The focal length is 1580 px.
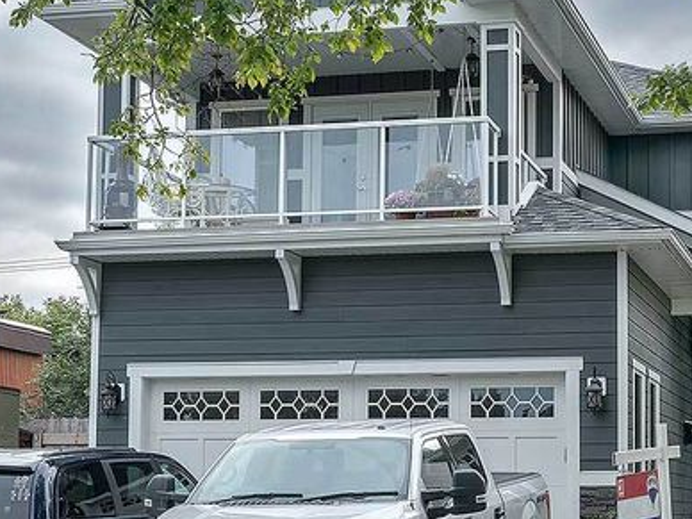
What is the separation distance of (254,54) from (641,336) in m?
8.36

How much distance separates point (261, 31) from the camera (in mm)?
12230

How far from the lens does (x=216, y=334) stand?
19.0 meters

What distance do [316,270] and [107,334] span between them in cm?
274

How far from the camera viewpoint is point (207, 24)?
35.6 feet

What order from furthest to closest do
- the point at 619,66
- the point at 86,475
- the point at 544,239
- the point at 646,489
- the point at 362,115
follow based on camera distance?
the point at 619,66, the point at 362,115, the point at 544,239, the point at 86,475, the point at 646,489

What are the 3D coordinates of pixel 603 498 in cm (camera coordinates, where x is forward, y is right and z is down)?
(1715, 282, 261)

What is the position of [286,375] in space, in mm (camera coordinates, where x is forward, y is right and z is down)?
(18671, -704, 1368)

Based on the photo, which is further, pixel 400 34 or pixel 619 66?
pixel 619 66

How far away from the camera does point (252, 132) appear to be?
18.6 meters

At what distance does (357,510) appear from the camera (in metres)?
11.0

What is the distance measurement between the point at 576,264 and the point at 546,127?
3605mm

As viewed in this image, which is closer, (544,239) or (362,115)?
(544,239)

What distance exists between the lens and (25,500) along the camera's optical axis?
39.8 ft

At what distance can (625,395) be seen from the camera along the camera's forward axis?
17396 mm

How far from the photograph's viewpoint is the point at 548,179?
2045 centimetres

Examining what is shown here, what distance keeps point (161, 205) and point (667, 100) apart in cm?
821

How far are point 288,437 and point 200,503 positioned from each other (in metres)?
0.98

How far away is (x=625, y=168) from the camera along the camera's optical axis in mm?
24487

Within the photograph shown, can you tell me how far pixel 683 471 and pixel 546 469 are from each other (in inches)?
212

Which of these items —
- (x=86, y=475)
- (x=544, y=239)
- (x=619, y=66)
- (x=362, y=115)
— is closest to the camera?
(x=86, y=475)

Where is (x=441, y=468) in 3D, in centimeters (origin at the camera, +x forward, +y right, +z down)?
(1234, 75, 163)

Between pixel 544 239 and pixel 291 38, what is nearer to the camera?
pixel 291 38
